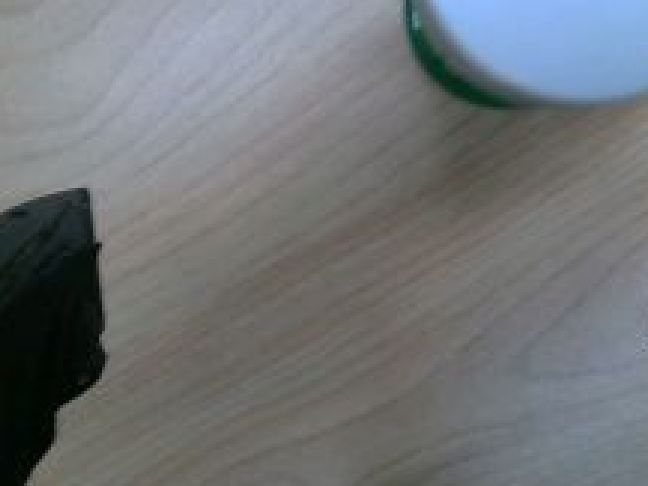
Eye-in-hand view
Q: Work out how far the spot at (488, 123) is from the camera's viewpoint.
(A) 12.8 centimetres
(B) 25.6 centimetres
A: (A)
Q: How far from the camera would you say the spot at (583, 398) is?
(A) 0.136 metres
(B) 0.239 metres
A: (A)
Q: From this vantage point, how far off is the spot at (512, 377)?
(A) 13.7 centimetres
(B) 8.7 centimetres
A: (A)
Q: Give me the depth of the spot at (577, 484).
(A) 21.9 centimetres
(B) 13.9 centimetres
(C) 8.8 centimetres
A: (B)
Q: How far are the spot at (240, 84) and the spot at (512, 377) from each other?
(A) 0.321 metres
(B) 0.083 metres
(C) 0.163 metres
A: (B)
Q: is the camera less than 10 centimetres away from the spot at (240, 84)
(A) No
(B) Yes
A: (A)
